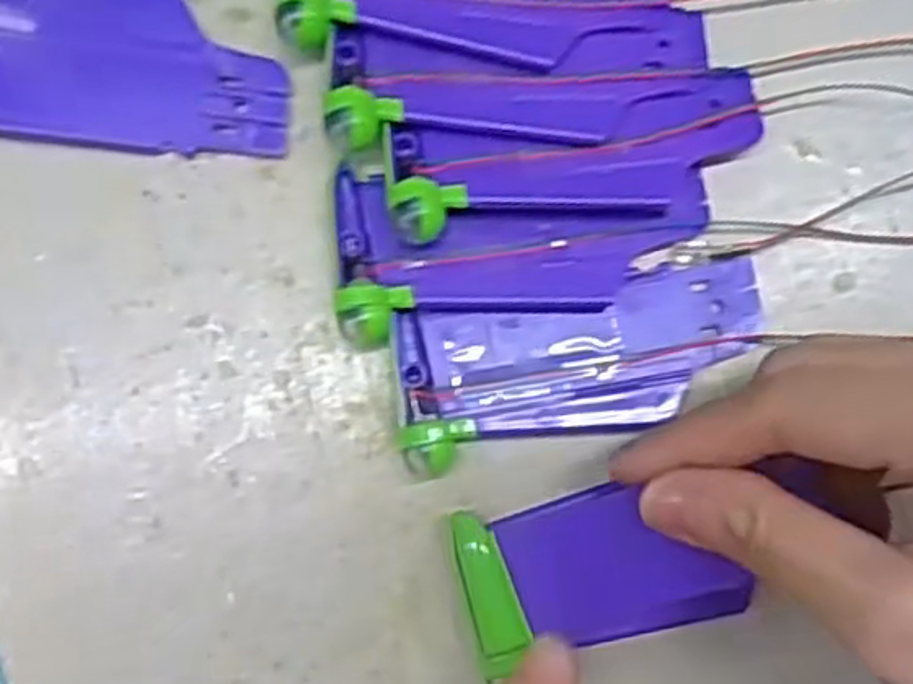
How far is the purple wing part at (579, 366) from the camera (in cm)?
24.9
